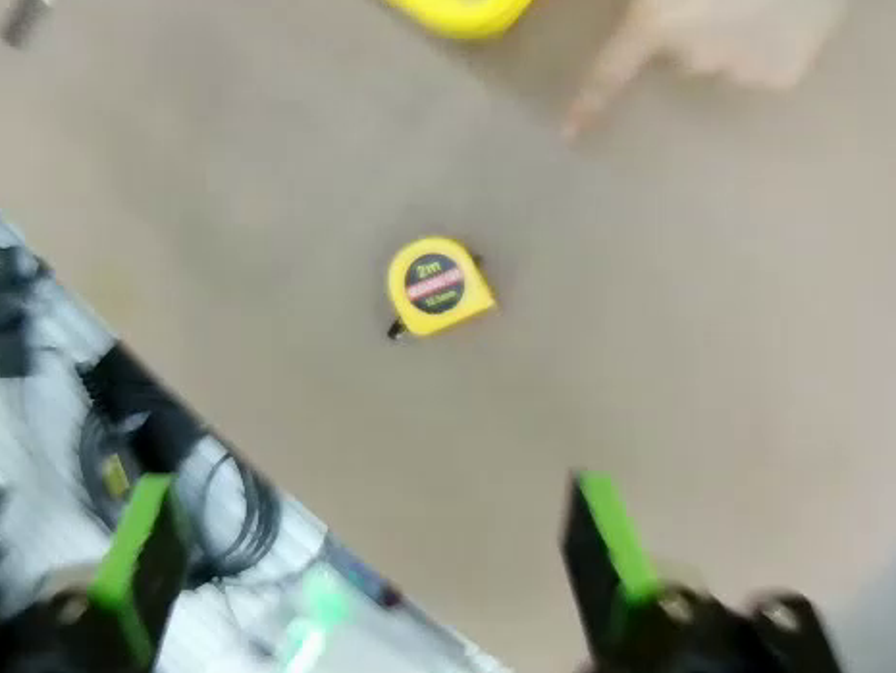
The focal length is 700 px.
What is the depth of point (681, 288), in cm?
42.1
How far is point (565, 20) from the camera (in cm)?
42.5
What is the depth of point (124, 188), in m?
0.52
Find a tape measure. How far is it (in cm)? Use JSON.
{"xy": [438, 288], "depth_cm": 44.0}
